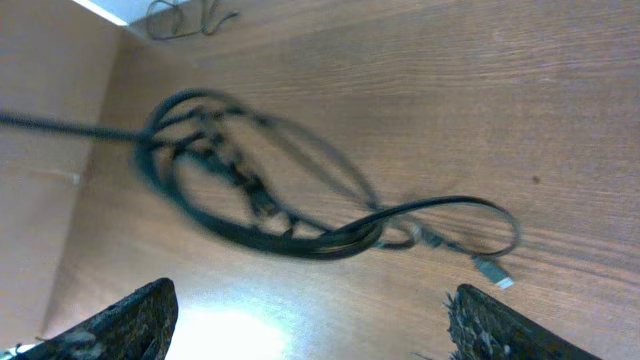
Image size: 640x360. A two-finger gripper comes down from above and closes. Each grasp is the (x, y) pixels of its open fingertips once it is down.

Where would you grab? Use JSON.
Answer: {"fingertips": [[291, 223], [292, 267]]}

